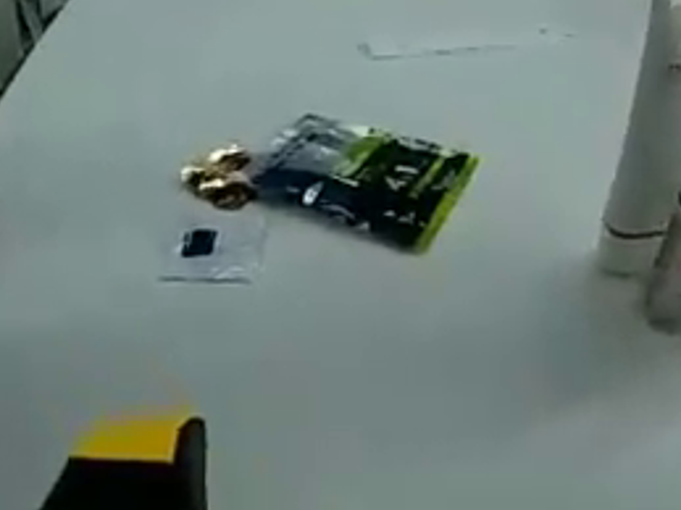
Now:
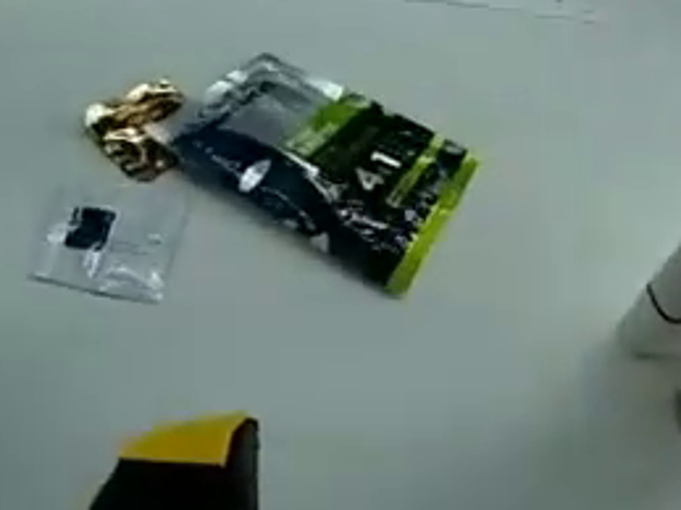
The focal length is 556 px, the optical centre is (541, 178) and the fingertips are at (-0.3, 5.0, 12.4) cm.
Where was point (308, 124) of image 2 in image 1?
[346, 157]
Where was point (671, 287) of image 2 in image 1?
[615, 211]
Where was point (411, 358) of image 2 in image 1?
[434, 292]
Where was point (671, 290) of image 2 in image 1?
[615, 213]
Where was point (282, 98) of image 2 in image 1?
[324, 142]
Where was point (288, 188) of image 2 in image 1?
[337, 198]
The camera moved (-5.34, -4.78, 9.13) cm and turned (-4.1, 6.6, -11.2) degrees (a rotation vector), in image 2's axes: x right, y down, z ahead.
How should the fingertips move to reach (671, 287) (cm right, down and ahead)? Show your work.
Same point in image 1: (615, 211)
Lens distortion: small
Without the rotation = (615, 211) rotated by (4.1, -6.6, 11.2) degrees = (547, 179)
Shift in x = 547 - 671 = -124 px
Pixels from centre = 547 - 541 = 6 px
Depth = (focal length * move right - pixels from centre * move ahead) / shift = (556 * (-5.34) - 6 * 9.13) / (-124) = (-2969.04 - 54.78) / (-124) = -3023.82 / (-124) = 24.4 cm
Right of the camera ~ 5.9 cm
Down from the camera ~ 5.0 cm
From the fingertips = (right, down, depth) - fingertips = (5.9, 5.0, 24.4) - (-0.3, 5.0, 12.4) = (6.2, 0.0, 12.0) cm
Would the fingertips close on that exact spot? no
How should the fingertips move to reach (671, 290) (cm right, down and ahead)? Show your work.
Same point in image 1: (615, 213)
Lens distortion: small
Without the rotation = (615, 213) rotated by (4.1, -6.6, 11.2) degrees = (547, 181)
Shift in x = 547 - 671 = -124 px
Pixels from centre = 547 - 541 = 6 px
Depth = (focal length * move right - pixels from centre * move ahead) / shift = (556 * (-5.34) - 6 * 9.13) / (-124) = (-2969.04 - 54.78) / (-124) = -3023.82 / (-124) = 24.4 cm
Right of the camera ~ 5.9 cm
Down from the camera ~ 5.1 cm
From the fingertips = (right, down, depth) - fingertips = (5.9, 5.1, 24.4) - (-0.3, 5.0, 12.4) = (6.2, 0.1, 12.0) cm
Would the fingertips close on that exact spot? no
